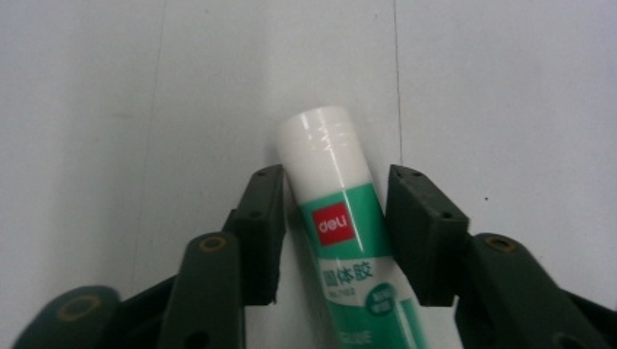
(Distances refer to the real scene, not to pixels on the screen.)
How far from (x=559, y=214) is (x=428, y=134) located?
60mm

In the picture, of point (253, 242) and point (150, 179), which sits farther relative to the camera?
point (150, 179)

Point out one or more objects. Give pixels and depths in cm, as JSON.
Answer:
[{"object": "glue stick", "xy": [335, 224], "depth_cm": 8.9}]

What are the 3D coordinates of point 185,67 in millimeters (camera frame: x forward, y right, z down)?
(116, -45, -39)

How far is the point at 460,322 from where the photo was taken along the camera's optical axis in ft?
0.227

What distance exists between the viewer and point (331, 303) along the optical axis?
94 millimetres

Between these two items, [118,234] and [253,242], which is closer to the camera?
[253,242]

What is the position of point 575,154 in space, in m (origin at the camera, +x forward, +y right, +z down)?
(0.128, 0.109, -0.008)

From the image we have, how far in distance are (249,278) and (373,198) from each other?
4.1cm

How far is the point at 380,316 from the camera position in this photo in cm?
8.7

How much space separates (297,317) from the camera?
105 mm

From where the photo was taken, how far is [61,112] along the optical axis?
0.109 metres

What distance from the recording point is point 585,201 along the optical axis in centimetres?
12.4

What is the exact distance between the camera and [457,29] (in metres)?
0.132

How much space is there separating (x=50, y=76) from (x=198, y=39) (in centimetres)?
5.3

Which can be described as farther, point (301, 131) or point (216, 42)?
point (216, 42)

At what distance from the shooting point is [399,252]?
0.264 ft

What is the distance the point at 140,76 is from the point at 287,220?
0.074 m
